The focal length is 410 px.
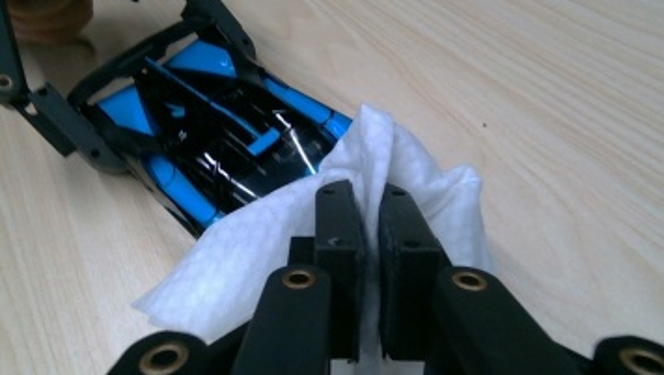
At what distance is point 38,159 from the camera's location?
17.8 cm

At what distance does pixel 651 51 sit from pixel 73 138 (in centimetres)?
24.4

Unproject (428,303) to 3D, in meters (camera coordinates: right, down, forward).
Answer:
(0.017, 0.020, 0.071)

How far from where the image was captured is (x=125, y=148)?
140mm

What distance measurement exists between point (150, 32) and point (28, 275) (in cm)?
15.3

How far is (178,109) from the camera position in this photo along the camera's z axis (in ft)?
0.488

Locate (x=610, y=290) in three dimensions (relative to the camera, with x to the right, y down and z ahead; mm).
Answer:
(84, 31, 124)

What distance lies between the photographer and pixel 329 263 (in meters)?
0.071

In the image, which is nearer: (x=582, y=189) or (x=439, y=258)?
(x=439, y=258)

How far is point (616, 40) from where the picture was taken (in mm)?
192

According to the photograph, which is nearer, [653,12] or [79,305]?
[79,305]

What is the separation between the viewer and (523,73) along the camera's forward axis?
18.4 cm

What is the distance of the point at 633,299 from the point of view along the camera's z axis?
0.400ft

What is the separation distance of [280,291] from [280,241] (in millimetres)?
29

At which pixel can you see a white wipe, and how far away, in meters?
[250,241], 0.090 meters

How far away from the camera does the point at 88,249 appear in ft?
0.484

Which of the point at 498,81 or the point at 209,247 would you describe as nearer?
the point at 209,247

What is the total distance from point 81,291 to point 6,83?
77 mm
